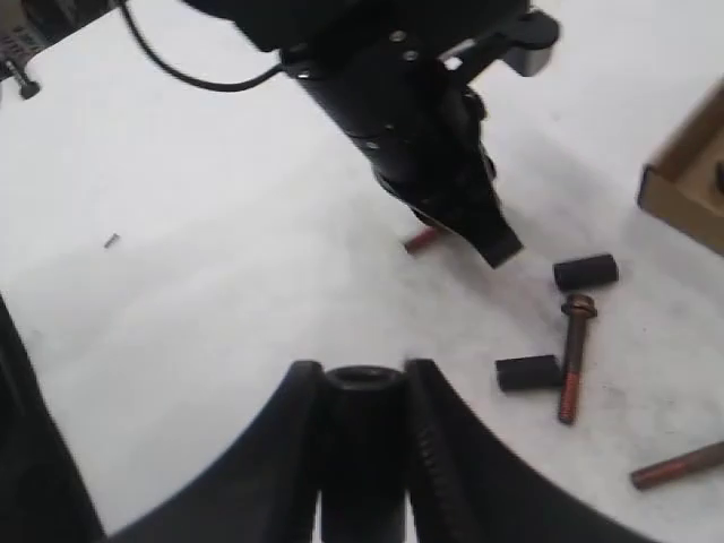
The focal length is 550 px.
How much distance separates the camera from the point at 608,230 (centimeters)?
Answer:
I'd estimate 36.4 centimeters.
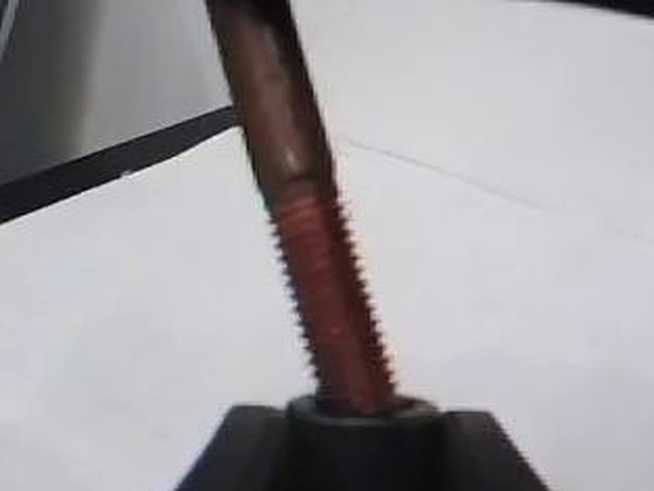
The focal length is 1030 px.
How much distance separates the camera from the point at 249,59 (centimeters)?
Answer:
I'd estimate 10.6 centimeters.
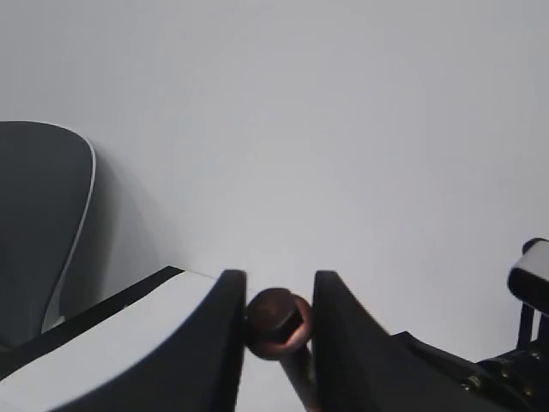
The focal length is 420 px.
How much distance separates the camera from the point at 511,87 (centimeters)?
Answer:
I'd estimate 50.2 centimeters.
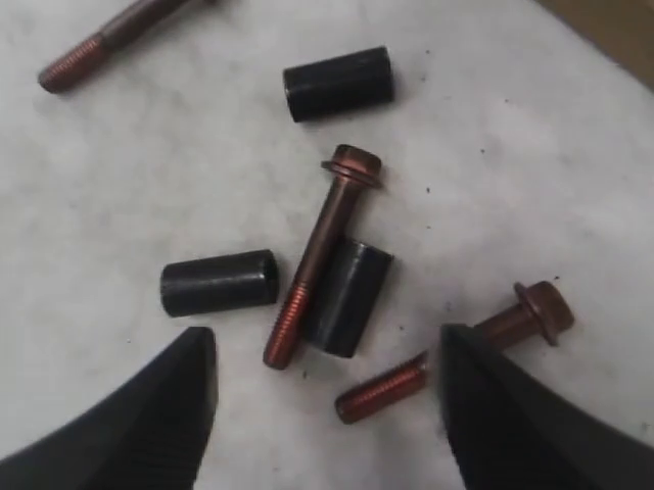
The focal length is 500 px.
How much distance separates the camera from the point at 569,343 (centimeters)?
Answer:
I'd estimate 15.6 centimeters.
